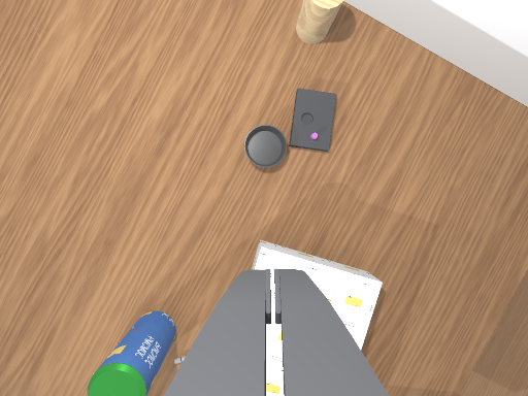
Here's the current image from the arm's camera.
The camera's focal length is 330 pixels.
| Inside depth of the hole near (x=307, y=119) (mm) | 5 |
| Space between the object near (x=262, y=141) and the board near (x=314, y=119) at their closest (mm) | 7 |
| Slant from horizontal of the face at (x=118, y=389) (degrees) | 0 |
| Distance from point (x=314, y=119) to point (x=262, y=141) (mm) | 72 |
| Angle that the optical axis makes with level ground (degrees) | 87 |
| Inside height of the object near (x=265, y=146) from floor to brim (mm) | 17 |
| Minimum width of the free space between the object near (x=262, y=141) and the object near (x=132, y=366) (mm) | 225 |
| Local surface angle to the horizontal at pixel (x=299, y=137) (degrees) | 0 |
